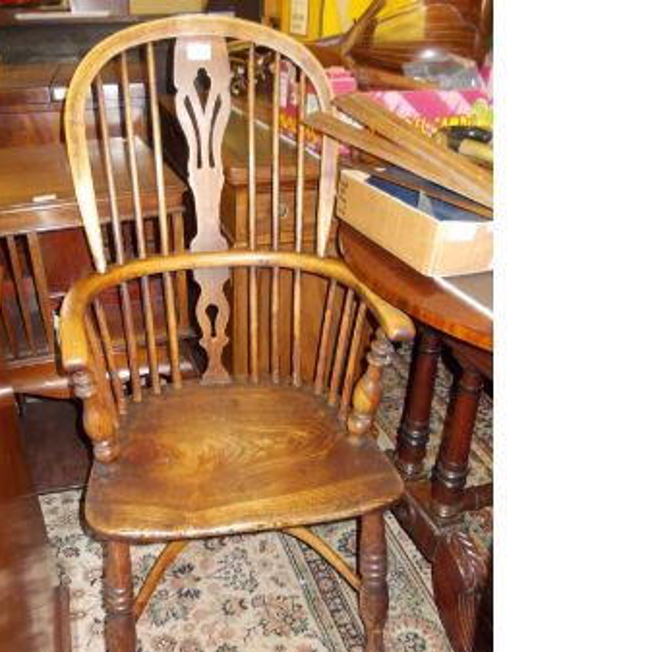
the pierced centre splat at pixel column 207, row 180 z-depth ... 1.5 metres
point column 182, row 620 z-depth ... 1.7 metres
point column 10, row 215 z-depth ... 1.7 metres
